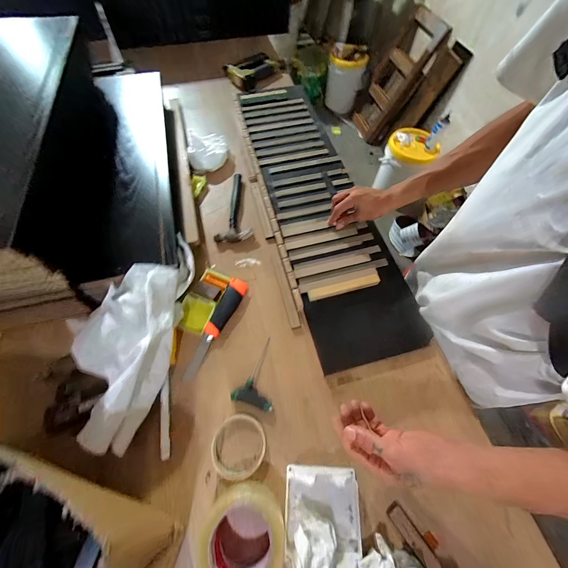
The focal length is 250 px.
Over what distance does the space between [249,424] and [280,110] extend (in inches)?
36.08

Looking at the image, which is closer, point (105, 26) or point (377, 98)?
point (105, 26)

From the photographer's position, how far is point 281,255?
1.789 ft

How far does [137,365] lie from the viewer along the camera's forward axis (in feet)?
1.308

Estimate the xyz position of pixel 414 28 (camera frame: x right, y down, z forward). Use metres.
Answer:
(0.980, -1.915, 1.868)

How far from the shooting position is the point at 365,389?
457mm

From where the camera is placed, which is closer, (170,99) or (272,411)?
(272,411)

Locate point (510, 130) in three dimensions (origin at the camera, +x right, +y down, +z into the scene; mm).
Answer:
(348, -237, 382)

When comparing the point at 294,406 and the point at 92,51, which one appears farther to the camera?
the point at 92,51

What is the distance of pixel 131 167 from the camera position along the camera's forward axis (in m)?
0.601

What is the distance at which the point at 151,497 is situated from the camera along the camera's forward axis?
1.215 ft

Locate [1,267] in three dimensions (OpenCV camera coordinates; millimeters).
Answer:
(-393, -23, 346)

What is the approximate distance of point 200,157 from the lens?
2.252 feet

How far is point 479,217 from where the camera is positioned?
0.925ft

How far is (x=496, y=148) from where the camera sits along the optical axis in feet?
1.308

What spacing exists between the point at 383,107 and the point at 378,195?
2149 mm

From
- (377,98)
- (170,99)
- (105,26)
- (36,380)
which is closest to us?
(36,380)

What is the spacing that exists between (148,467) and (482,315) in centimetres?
52.8

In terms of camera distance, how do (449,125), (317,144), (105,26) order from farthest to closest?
(449,125), (105,26), (317,144)

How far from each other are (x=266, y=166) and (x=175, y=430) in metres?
0.658

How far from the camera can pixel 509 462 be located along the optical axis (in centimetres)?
28.1

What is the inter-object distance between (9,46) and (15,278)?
0.671m

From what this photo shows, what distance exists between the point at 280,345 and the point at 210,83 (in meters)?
0.971
